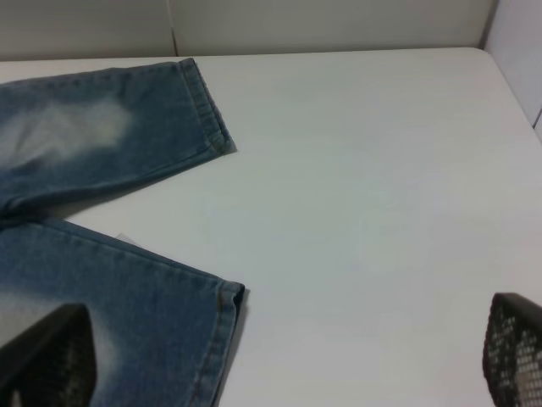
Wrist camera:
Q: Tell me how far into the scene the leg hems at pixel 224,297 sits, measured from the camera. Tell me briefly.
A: I'd estimate 42.2 centimetres.
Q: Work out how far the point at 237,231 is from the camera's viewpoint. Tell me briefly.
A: Roughly 48.1 centimetres from the viewpoint.
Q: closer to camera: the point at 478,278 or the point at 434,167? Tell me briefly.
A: Pretty sure it's the point at 478,278.
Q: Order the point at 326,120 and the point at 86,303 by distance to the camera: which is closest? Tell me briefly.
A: Pretty sure it's the point at 86,303.
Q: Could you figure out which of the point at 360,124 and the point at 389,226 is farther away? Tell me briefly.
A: The point at 360,124 is the more distant one.
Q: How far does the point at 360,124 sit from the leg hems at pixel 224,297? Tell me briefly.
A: That's roughly 27.2 centimetres.
